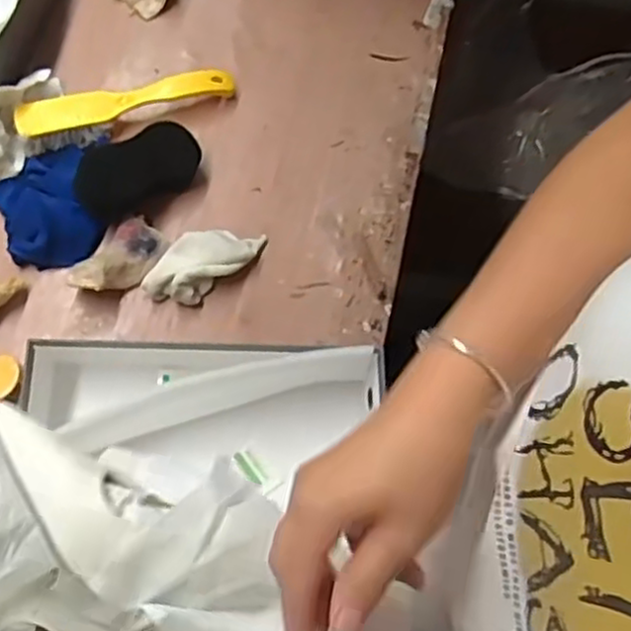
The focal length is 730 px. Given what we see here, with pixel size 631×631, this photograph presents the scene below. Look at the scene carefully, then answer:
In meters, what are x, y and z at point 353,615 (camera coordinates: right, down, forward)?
(0.015, 0.140, 0.361)

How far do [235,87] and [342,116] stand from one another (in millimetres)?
117

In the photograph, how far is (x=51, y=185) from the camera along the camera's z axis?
0.682 m

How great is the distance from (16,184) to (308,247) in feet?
0.974

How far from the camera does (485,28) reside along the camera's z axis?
3.586ft

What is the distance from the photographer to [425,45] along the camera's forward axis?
2.618 ft

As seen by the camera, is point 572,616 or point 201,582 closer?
point 572,616

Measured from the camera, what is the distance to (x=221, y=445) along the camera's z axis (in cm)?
66.0

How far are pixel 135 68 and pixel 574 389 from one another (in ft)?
2.006

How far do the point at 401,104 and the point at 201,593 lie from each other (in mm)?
554

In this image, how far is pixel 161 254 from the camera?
694 millimetres

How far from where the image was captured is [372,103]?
0.777 meters

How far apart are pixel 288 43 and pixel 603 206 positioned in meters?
0.487

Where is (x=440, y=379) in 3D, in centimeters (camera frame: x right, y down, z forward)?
(5.9, 3.0, 37.7)

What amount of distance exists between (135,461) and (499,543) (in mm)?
357

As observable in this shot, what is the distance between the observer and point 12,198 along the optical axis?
0.670m

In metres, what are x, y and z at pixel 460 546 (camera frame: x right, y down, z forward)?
(0.078, 0.129, 0.440)

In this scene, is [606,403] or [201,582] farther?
[201,582]

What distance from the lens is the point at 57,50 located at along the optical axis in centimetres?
73.5

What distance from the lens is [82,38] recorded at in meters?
0.754
